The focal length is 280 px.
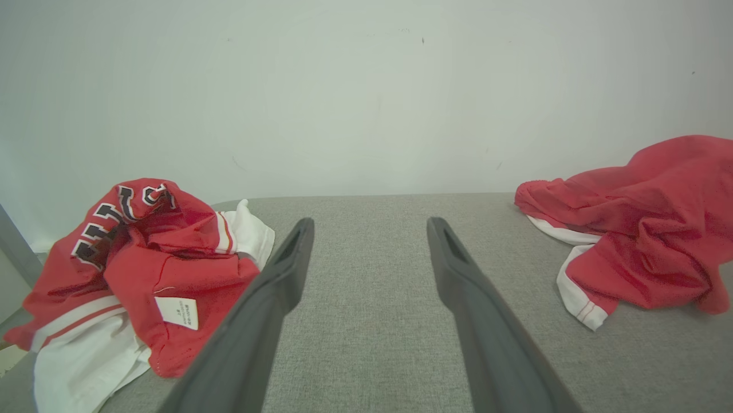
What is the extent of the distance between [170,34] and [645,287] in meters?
0.804

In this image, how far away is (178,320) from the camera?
219 millimetres

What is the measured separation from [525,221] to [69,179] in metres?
0.998

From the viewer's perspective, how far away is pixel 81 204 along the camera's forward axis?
67.7cm

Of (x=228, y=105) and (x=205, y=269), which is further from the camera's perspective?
(x=228, y=105)

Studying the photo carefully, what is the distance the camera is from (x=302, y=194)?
65.5 centimetres

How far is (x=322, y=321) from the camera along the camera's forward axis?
0.801ft

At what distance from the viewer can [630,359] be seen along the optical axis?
0.200 meters

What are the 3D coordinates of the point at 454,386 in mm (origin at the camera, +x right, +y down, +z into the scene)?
(62, 118, 193)

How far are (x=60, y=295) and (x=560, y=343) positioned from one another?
15.82 inches

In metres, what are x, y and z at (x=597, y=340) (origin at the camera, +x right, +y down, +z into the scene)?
(0.186, 0.097, 0.214)

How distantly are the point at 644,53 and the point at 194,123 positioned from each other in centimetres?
92.9

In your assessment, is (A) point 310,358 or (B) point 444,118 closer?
(A) point 310,358

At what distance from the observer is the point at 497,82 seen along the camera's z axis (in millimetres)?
541

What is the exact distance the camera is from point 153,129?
59.4 cm

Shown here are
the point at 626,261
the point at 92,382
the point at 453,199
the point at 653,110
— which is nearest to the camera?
the point at 92,382

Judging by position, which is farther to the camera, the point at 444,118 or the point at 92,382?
the point at 444,118

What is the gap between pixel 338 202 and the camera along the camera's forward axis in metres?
0.456

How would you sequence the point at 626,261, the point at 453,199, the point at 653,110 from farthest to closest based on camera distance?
the point at 653,110 > the point at 453,199 > the point at 626,261

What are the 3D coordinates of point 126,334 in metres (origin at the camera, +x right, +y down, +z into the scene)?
(-0.198, 0.095, 0.219)

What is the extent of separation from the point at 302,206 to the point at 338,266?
177mm

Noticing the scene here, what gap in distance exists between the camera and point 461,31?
1.652ft

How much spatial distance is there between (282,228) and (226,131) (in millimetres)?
345
